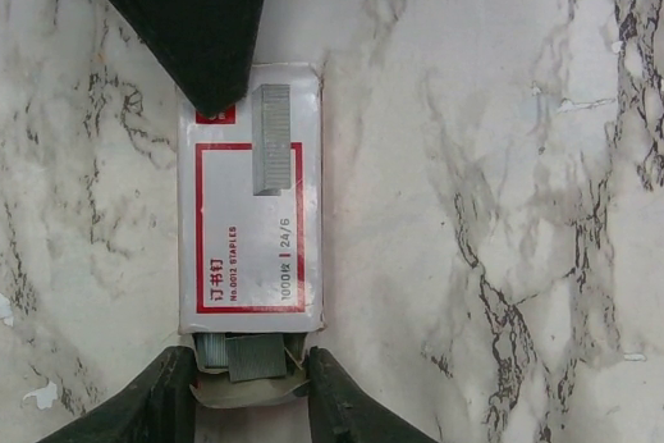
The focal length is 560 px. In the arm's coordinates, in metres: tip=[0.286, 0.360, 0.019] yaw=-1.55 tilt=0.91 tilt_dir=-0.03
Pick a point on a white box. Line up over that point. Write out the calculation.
White box: pixel (250, 234)
Going straight down, the gripper lands at: (251, 359)
Gap right in the image ~ 0.000 m
Gap up in the image ~ 0.032 m
Image right, in the arm's axes = (cos(yaw), sin(yaw)) = (cos(-1.55), sin(-1.55)) = (0.021, -1.000)
Image up, in the arm's axes = (-sin(yaw), cos(yaw)) = (1.000, 0.021)
Move = gap right * image right + gap up * image up = 0.000 * (0.021, -1.000) + 0.032 * (1.000, 0.021) = (0.032, 0.001) m
Target = tip + move = (0.286, 0.360) + (0.032, 0.001) = (0.318, 0.361) m
Distance to move = sqrt(0.032**2 + 0.001**2) = 0.032 m
Already lined up (within 0.02 m)? 0.032 >= 0.02, so no
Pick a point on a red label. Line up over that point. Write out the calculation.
Red label: pixel (228, 118)
Going straight down, the gripper lands at: (251, 359)
Gap right in the image ~ -0.006 m
Gap up in the image ~ 0.061 m
Image right, in the arm's axes = (cos(yaw), sin(yaw)) = (cos(-1.55), sin(-1.55)) = (0.021, -1.000)
Image up, in the arm's axes = (-sin(yaw), cos(yaw)) = (1.000, 0.021)
Move = gap right * image right + gap up * image up = -0.006 * (0.021, -1.000) + 0.061 * (1.000, 0.021) = (0.061, 0.007) m
Target = tip + move = (0.286, 0.360) + (0.061, 0.007) = (0.347, 0.367) m
Distance to move = sqrt(0.061**2 + 0.007**2) = 0.061 m
Already lined up (within 0.02 m)? 0.061 >= 0.02, so no
